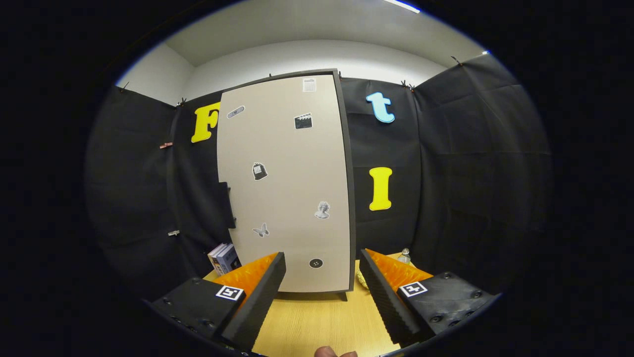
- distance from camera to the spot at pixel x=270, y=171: 0.374 metres
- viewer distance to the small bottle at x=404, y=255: 0.523 metres
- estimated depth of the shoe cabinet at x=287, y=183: 0.377 metres
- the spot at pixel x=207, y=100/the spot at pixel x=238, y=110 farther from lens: The spot at pixel x=207, y=100
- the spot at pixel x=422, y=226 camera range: 0.979 metres
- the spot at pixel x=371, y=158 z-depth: 0.951 metres
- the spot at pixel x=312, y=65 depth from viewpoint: 0.911 metres
